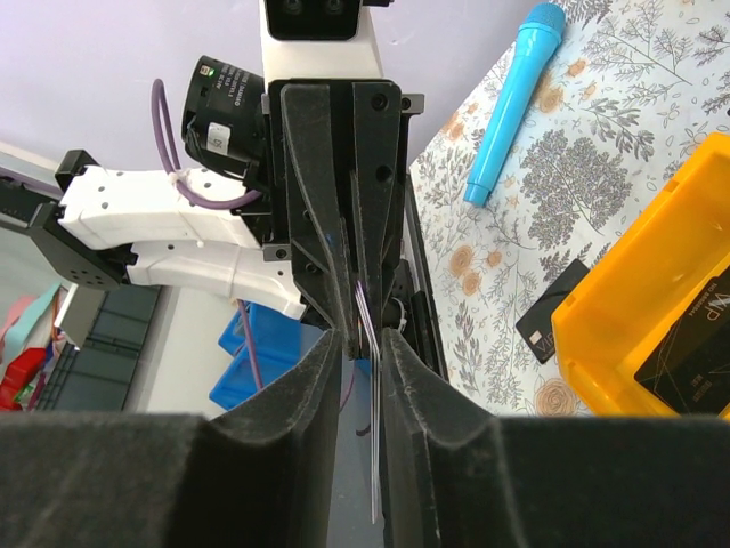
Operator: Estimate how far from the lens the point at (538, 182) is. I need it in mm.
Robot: Close to 468 mm.
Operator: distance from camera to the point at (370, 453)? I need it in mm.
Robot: 567 mm or so.
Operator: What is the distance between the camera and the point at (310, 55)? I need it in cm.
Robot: 20.8 cm, roughly.
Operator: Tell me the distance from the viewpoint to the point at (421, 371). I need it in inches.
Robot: 4.1 in or so.
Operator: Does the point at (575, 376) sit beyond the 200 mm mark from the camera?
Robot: Yep.
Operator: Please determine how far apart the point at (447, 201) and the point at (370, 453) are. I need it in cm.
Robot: That's roughly 34.6 cm.
